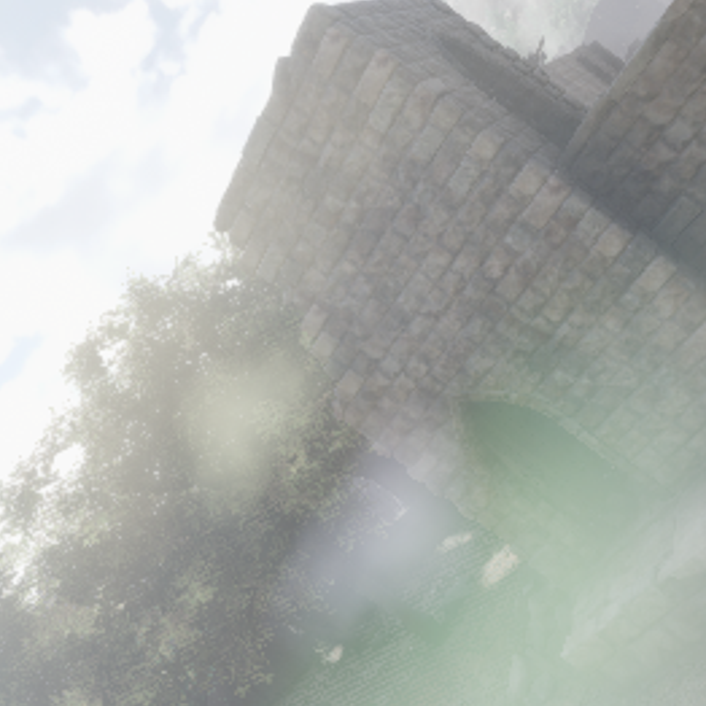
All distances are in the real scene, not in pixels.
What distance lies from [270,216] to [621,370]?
671cm

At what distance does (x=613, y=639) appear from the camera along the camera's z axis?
14.0m

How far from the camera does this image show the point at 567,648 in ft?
47.7

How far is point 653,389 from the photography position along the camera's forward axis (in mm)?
14689

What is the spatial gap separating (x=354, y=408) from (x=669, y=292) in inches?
239

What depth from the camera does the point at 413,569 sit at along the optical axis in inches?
1317

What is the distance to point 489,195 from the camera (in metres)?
14.5

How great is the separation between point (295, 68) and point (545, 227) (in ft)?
16.0

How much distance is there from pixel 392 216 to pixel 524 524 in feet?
20.7

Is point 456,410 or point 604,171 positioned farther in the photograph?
point 456,410

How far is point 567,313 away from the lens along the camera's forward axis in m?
14.8

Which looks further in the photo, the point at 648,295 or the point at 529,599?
the point at 529,599

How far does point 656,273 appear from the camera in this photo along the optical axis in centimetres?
1398

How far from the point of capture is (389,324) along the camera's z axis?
630 inches

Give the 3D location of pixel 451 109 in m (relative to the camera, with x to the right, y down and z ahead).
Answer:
(1.49, -3.69, 14.19)

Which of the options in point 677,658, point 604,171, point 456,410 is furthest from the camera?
point 456,410

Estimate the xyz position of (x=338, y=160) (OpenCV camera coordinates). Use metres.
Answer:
(-0.29, -3.16, 15.24)

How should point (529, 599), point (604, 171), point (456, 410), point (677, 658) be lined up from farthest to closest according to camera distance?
point (529, 599) > point (456, 410) > point (604, 171) > point (677, 658)

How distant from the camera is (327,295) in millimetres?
16257

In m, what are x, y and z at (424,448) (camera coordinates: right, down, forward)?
(1.36, 1.93, 16.71)

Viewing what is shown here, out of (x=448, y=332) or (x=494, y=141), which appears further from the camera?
(x=448, y=332)

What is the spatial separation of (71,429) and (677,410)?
38.7 feet

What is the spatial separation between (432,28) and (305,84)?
3.75 meters
